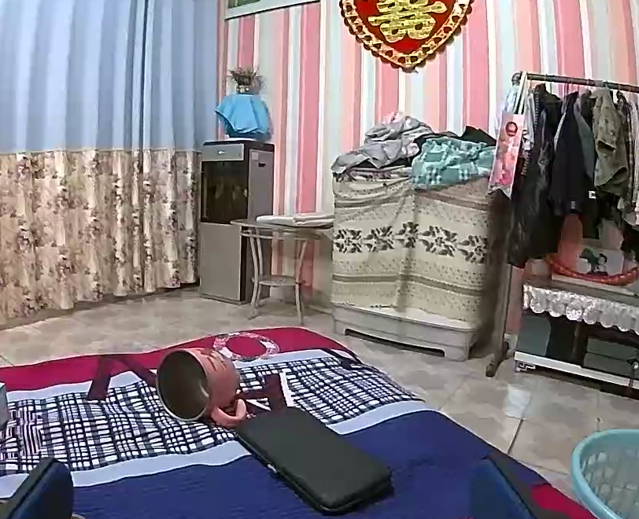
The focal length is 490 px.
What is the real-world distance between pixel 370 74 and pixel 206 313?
1.706 metres

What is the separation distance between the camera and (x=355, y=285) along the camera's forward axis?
2397mm

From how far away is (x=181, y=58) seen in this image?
3.001 metres

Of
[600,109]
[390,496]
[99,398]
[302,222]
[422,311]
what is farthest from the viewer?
[302,222]

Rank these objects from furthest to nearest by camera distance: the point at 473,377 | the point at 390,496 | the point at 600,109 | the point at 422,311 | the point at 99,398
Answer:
the point at 422,311, the point at 473,377, the point at 600,109, the point at 99,398, the point at 390,496

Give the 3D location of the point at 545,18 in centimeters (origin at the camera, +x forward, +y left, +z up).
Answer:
(217.9, -122.7, 132.0)

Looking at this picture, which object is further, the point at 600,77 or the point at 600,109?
the point at 600,77

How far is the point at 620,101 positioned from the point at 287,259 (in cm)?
209.1

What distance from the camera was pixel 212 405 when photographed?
47.8 cm

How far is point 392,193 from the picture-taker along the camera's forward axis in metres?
2.242

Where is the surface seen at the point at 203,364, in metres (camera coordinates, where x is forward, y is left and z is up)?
(0.479, 0.118, -0.106)

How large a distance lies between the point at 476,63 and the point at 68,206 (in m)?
2.387

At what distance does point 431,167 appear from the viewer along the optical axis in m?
2.110

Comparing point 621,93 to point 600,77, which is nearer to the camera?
point 621,93

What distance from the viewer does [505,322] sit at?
7.446 ft

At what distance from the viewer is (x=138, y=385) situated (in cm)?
53.4

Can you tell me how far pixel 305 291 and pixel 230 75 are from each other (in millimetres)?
1534

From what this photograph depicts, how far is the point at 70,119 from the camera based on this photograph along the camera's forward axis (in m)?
2.413

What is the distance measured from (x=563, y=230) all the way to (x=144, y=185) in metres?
2.410

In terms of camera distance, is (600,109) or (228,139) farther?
(228,139)

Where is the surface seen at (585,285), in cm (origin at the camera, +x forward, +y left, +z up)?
(208.7, -127.7, -8.6)

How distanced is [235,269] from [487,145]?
1671 millimetres

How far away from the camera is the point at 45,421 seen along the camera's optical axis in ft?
1.415
